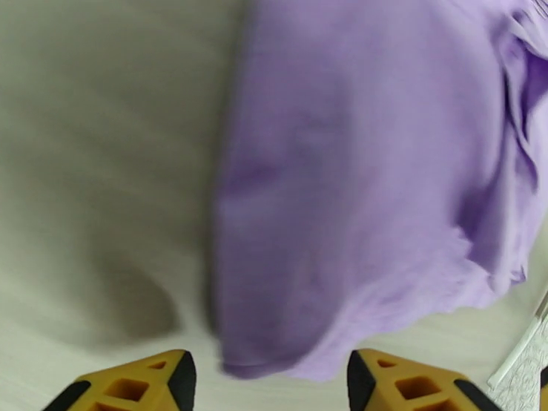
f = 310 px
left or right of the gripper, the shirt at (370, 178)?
Right.
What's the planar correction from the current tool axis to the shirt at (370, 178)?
Right by 3.6 cm; up by 5.0 cm.
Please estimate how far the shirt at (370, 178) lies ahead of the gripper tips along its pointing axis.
Roughly 4.1 cm.
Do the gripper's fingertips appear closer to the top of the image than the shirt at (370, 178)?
No.
